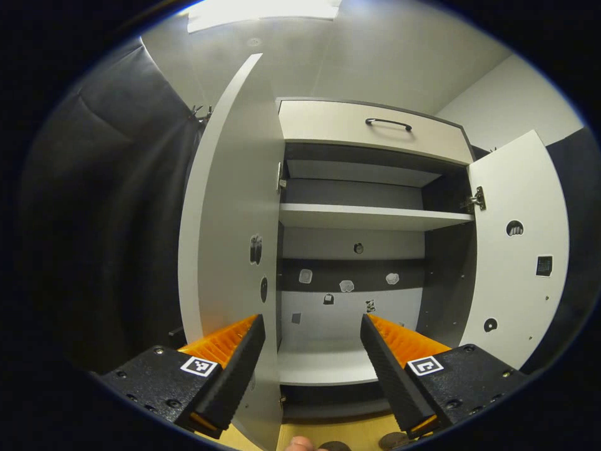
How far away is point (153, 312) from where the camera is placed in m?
0.471

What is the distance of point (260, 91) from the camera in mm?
185

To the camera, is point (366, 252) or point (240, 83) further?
point (366, 252)

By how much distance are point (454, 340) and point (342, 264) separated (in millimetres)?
464

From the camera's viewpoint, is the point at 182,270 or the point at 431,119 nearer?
the point at 182,270

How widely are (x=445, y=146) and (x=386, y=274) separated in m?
0.495

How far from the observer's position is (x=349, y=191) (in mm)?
680

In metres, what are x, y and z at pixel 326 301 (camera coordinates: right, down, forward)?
(0.085, 0.291, 0.626)

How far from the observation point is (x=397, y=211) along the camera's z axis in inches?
14.88

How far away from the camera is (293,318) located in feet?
2.072

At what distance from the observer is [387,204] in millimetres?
663

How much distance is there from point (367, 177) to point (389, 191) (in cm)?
10.9

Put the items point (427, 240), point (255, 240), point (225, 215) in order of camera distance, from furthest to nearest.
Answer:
point (427, 240) → point (255, 240) → point (225, 215)

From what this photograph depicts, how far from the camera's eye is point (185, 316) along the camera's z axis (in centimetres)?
10.1

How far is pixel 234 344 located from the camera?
0.331 feet

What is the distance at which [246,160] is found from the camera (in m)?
0.184

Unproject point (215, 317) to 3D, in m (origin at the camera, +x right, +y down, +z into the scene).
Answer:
(-0.062, 0.073, 0.120)

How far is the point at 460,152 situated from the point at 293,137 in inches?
17.90

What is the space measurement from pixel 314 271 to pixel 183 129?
2.743ft

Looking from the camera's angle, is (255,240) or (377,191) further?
(377,191)

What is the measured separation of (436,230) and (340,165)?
390mm

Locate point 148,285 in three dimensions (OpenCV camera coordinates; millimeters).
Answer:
(-496, 216, 483)

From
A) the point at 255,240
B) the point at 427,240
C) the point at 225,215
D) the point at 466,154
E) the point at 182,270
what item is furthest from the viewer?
the point at 427,240
